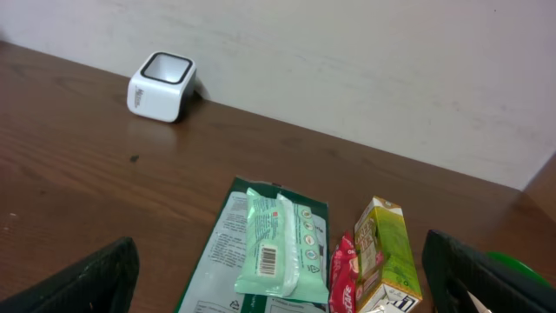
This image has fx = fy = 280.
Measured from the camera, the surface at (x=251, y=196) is 33.6 cm away.
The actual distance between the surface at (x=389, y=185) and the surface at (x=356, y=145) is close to 13.9 cm.
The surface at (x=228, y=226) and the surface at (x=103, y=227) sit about 12.5 cm from each other.
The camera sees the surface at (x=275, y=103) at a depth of 60.7 cm.
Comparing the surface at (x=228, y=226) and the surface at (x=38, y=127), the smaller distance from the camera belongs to the surface at (x=228, y=226).
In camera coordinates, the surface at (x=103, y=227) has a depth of 28.2 cm.
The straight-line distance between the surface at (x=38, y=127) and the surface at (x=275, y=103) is 40.3 cm.
